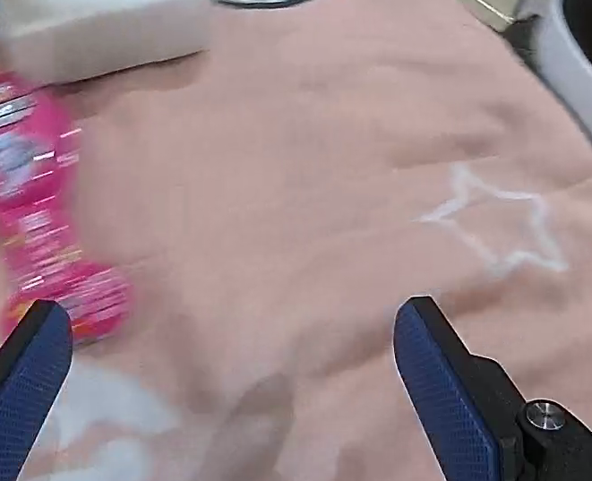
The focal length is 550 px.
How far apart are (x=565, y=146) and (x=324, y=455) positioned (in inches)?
6.72

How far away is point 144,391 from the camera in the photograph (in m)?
0.138

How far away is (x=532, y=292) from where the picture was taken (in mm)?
184

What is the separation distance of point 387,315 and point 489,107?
0.119m

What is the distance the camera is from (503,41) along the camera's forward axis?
0.875 ft

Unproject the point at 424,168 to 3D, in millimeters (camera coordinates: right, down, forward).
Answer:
(49, -26, 206)

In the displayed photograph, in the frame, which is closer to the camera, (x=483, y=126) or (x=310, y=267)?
(x=310, y=267)

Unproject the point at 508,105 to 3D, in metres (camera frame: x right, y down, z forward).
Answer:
(0.098, -0.058, 0.234)

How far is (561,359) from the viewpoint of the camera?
17.3cm

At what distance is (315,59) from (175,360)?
0.469 feet

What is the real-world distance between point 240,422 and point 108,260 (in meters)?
0.060

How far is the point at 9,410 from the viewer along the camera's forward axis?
0.081 metres

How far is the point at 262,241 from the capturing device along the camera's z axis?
0.172m

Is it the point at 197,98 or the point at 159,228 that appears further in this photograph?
the point at 197,98

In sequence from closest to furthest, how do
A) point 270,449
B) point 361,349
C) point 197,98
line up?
point 270,449 < point 361,349 < point 197,98

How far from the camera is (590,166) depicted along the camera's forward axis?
0.726 ft

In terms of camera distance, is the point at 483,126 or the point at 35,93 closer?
the point at 35,93

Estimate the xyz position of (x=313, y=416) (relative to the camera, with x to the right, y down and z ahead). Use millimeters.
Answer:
(5, 48, 145)

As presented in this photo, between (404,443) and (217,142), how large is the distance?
0.117 metres

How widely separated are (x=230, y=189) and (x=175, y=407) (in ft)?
0.244

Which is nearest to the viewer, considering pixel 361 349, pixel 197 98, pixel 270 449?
pixel 270 449

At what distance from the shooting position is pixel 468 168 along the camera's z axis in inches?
8.35

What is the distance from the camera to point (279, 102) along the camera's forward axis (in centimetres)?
20.7
